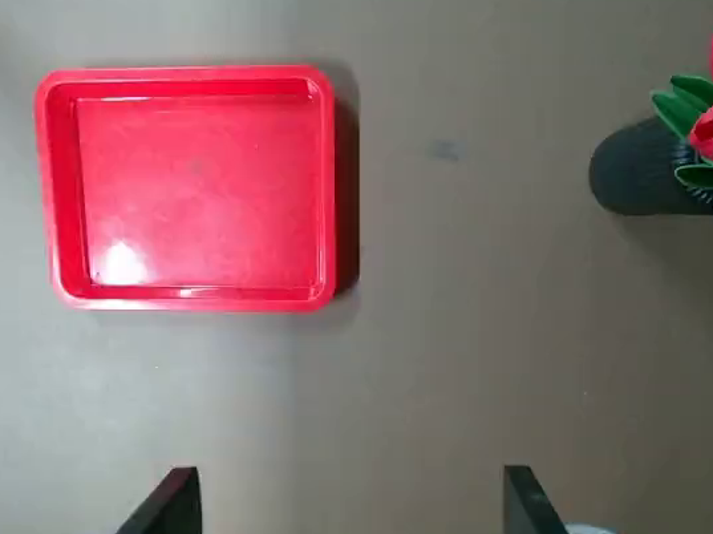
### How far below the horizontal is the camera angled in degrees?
81

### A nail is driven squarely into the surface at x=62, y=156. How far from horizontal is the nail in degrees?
25

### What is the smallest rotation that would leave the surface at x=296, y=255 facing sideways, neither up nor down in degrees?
90

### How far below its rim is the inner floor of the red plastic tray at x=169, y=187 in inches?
1.2

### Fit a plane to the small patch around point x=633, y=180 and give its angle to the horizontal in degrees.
89

